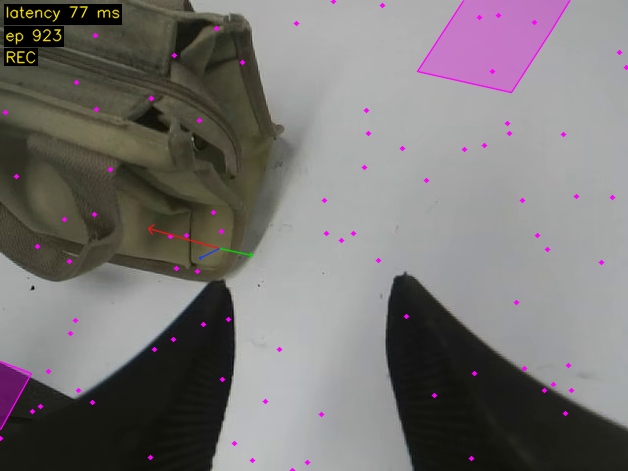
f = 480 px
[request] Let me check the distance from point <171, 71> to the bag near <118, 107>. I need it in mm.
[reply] 39 mm.
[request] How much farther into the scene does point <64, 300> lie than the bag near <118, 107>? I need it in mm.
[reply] 151 mm.
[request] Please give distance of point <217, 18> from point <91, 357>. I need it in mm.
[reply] 271 mm.
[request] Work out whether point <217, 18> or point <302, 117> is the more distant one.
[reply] Point <302, 117>.
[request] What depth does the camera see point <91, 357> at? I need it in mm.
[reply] 376 mm.
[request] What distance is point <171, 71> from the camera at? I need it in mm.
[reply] 268 mm.
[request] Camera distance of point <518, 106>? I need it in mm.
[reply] 442 mm.
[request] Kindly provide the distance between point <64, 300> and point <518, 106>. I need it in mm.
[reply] 428 mm.
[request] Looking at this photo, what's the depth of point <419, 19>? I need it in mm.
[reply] 493 mm.
